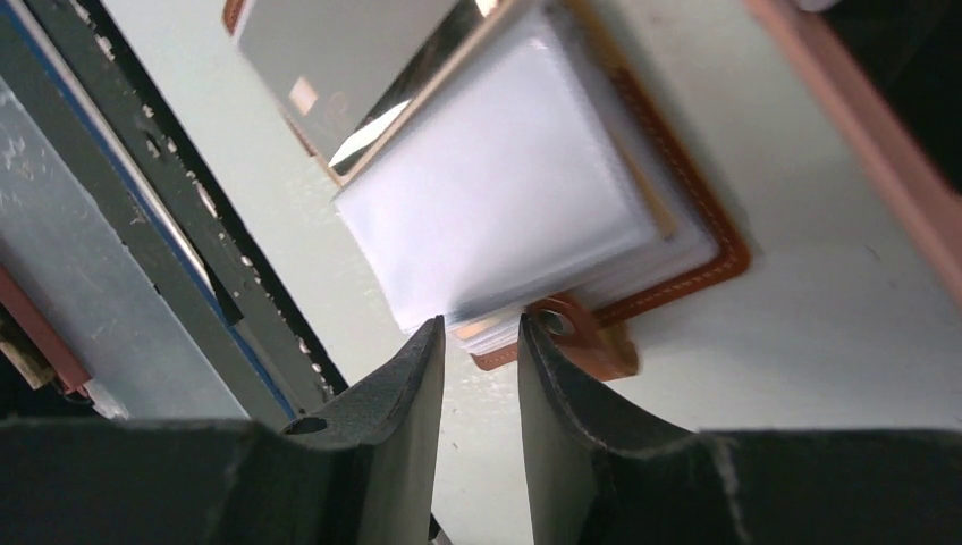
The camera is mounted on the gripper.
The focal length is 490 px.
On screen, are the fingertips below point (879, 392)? No.
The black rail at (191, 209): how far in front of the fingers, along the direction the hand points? Around 4.0 inches forward.
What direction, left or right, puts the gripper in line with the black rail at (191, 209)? From what I can see, left.
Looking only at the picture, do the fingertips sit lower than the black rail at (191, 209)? Yes.
